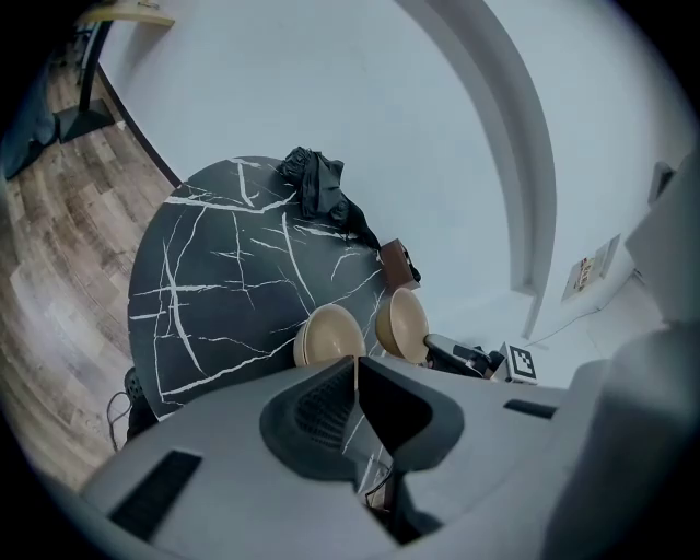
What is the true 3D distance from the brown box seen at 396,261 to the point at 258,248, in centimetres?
Approximately 54 centimetres.

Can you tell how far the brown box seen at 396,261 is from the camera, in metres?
It's about 0.65 metres away.

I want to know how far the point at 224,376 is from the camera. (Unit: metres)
Roughly 0.12 metres from the viewpoint.

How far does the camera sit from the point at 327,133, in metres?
0.47 metres from the camera.

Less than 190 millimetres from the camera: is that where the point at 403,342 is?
no

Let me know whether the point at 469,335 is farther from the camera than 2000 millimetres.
no

